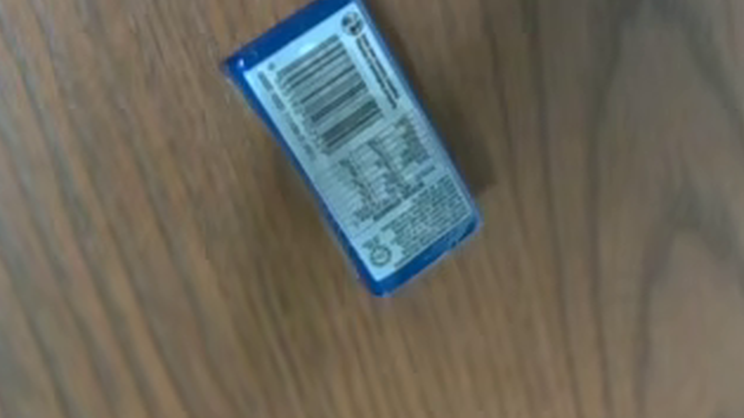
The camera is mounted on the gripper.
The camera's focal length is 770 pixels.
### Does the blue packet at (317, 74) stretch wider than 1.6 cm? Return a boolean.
True

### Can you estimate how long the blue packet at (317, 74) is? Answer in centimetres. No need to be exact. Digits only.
8

